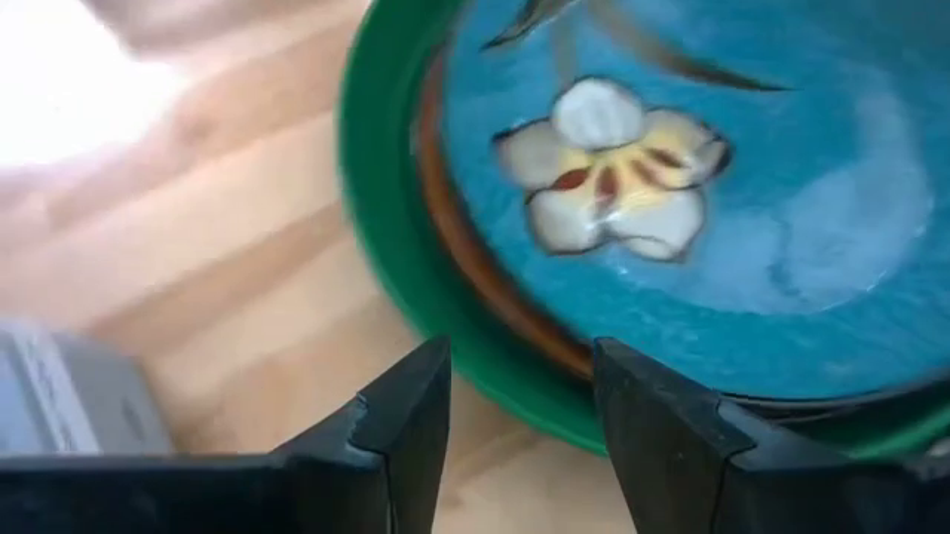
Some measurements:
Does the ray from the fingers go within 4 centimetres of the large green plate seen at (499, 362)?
Yes.
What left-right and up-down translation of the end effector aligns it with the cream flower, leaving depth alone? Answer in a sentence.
Move 3.9 centimetres to the right and 3.3 centimetres up.
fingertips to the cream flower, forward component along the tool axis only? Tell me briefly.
8.4 centimetres ahead.
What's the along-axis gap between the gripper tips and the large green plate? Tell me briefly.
Close to 3.3 centimetres.
